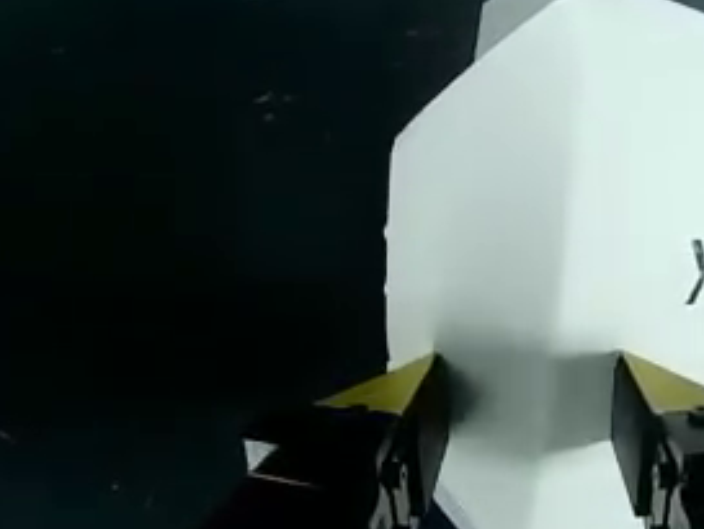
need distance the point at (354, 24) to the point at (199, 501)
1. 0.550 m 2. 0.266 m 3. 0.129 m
3. 0.129 m
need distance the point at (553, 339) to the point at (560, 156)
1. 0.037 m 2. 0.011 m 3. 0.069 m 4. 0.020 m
1. 0.037 m
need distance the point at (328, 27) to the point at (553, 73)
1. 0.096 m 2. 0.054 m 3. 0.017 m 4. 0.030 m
2. 0.054 m
